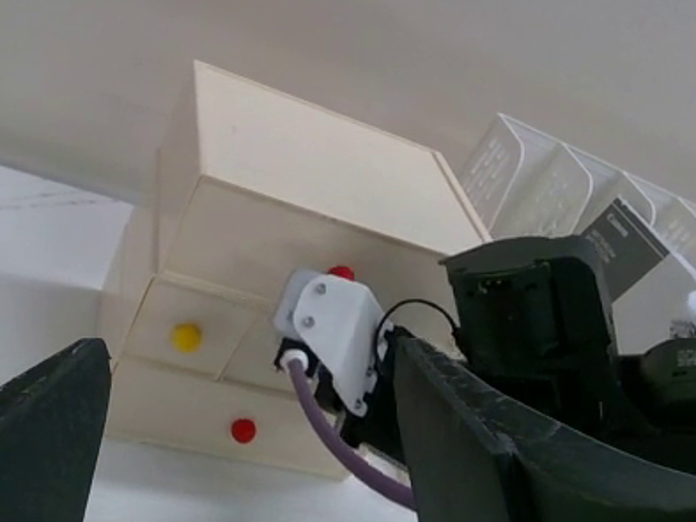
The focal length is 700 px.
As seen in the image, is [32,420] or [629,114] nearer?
[32,420]

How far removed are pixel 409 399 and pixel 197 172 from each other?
289 mm

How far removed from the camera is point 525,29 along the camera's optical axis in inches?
29.91

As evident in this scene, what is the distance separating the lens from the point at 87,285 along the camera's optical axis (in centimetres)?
61.9

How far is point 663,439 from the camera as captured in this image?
309mm

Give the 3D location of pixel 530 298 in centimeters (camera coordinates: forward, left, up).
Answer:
(32.1, -8.1, -1.7)

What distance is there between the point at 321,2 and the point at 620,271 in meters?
0.390

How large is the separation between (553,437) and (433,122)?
74.3 centimetres

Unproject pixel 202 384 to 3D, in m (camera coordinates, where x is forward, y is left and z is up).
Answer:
(0.493, 0.106, -0.090)

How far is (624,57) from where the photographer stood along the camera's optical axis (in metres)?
0.806

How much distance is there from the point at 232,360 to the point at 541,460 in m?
0.417

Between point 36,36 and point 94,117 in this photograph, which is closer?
point 36,36

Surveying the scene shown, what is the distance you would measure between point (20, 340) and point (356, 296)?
0.322 metres

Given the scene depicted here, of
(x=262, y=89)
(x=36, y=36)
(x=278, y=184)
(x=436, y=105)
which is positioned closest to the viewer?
(x=278, y=184)

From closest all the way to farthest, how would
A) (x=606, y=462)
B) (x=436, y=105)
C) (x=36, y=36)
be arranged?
1. (x=606, y=462)
2. (x=36, y=36)
3. (x=436, y=105)

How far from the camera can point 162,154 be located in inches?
20.25

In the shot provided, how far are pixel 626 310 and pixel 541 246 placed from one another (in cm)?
37.1

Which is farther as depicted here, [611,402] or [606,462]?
[611,402]

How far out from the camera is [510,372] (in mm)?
332

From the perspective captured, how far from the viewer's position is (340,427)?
0.378 meters

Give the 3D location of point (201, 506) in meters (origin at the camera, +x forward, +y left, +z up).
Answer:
(0.501, 0.109, -0.183)

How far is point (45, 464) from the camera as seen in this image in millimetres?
104

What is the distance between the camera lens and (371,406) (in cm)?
38.4
